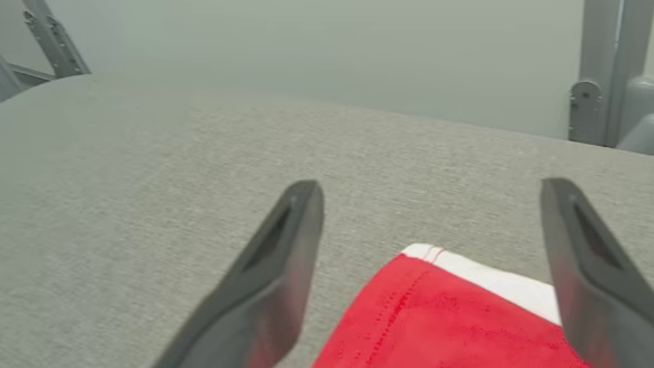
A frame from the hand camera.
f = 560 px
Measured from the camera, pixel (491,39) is 622 mm away.
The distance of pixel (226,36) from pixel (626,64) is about 579 mm.
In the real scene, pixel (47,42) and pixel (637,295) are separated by 1230 mm, point to point.
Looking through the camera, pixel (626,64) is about 567 mm away.
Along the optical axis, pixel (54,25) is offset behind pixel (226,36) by 239 mm.
